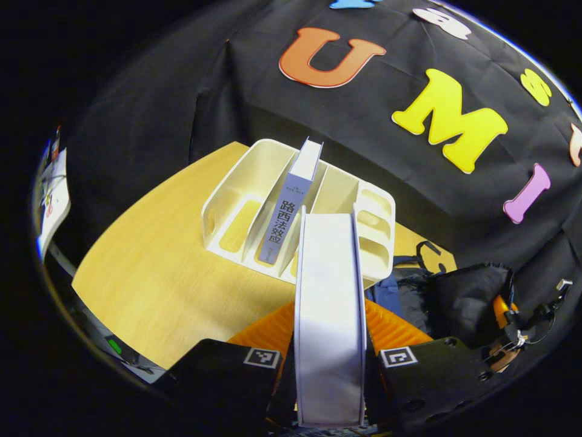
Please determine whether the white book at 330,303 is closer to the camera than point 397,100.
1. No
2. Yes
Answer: 2. Yes
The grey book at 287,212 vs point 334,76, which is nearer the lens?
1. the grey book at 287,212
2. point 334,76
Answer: 1. the grey book at 287,212
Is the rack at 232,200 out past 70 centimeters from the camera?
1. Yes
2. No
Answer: 2. No
